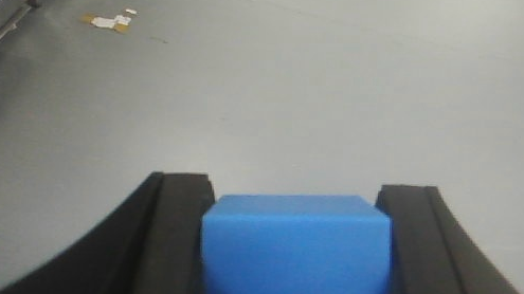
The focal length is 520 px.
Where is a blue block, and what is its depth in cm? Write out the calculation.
Location: (294, 281)
Opposite edges: (205, 288), (387, 288)
Size in pixels = 387 − 205 = 182 px
Physical size ≈ 3.3 cm
Depth = focal length × physical size / size in pixels = 520 × 3.3 / 182 = 9.4 cm
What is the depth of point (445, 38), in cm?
147.6
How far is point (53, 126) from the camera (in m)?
1.272
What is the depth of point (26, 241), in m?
1.081
